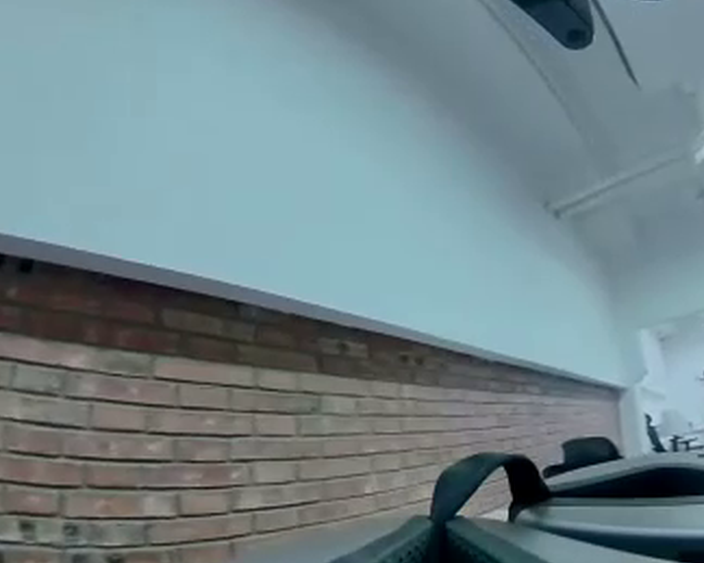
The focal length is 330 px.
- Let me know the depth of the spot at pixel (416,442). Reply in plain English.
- About 99.9 cm from the camera.
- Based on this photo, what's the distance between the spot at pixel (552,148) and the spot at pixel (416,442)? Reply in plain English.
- Just about 231.7 cm.
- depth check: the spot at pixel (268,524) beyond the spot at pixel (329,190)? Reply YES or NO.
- NO
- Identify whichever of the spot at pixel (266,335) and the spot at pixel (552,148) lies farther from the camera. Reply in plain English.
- The spot at pixel (552,148) is further away.
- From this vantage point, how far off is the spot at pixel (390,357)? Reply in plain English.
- Approximately 107.4 cm.
